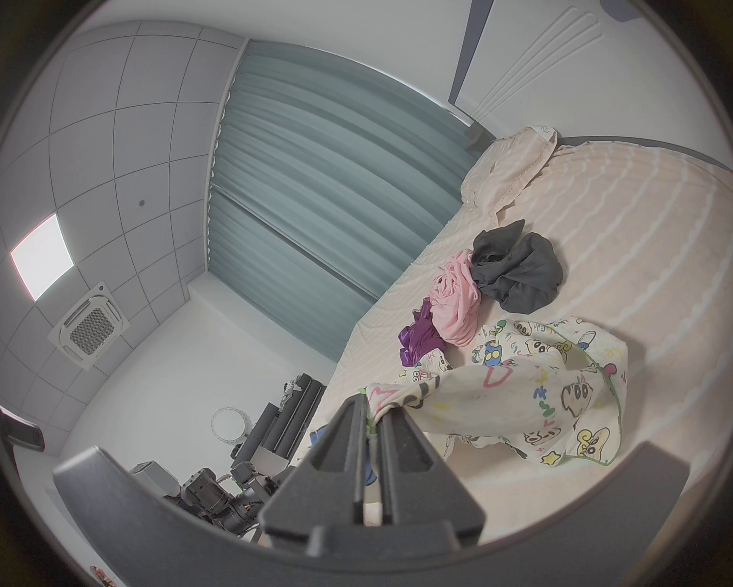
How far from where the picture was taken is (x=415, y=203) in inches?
58.20

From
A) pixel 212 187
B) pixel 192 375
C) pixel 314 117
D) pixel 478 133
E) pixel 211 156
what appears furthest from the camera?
pixel 192 375

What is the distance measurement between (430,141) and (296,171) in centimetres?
118.7

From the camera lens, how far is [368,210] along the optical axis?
5.335 feet

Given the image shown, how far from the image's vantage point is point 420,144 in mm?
1259

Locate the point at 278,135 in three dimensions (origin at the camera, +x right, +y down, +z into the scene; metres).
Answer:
(-0.796, -1.450, 1.412)

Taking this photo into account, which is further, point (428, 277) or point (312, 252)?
point (312, 252)

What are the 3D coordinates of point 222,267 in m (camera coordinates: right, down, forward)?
(-2.283, -0.424, 2.716)

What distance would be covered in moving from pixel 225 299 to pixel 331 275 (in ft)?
6.73

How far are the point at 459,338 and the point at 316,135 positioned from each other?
5.953 ft

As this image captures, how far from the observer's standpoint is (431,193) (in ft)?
4.59

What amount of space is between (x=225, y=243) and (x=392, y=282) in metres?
2.36

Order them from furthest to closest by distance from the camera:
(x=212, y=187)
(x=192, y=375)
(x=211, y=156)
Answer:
1. (x=192, y=375)
2. (x=212, y=187)
3. (x=211, y=156)

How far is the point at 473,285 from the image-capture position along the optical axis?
17.24 inches

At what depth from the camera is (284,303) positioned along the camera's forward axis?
2.65 metres

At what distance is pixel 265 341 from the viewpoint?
277.9 cm

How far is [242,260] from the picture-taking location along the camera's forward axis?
2.46 meters

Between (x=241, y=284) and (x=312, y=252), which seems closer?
(x=312, y=252)

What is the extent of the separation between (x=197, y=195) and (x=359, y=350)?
8.802ft

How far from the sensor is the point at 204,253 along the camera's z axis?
2621 mm

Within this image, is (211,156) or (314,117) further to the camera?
(211,156)

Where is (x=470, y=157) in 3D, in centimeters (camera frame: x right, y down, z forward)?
(81.1, -105.3, 123.1)

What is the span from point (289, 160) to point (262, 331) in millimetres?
2403
